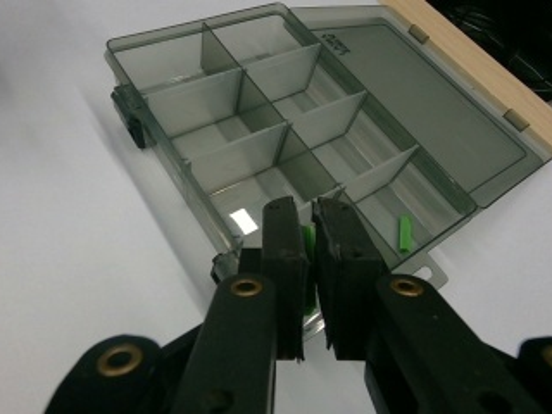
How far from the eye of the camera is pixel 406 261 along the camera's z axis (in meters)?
0.181

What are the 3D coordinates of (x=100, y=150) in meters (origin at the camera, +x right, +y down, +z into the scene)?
(-0.106, -0.034, 0.225)

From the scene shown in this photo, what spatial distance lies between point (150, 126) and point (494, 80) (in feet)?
1.174

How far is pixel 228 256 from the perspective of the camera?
0.560 ft

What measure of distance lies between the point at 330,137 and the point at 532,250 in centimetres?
15.6

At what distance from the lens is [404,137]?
0.228 metres

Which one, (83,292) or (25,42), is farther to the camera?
(25,42)

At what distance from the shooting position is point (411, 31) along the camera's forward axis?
34.6 cm

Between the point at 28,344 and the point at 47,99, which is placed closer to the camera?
the point at 28,344

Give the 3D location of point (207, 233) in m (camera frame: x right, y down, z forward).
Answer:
(-0.036, 0.014, 0.200)

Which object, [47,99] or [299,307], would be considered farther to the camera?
[47,99]

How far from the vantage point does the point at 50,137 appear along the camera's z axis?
0.732 feet

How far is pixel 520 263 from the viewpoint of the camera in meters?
0.245

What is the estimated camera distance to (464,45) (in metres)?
0.407

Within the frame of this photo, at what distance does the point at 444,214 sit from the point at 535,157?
0.320 feet

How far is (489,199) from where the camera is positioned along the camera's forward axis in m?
0.243

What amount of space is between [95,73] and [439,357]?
0.901 feet

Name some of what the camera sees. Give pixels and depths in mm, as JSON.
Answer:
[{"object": "organiser box", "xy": [254, 140], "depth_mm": 204}]
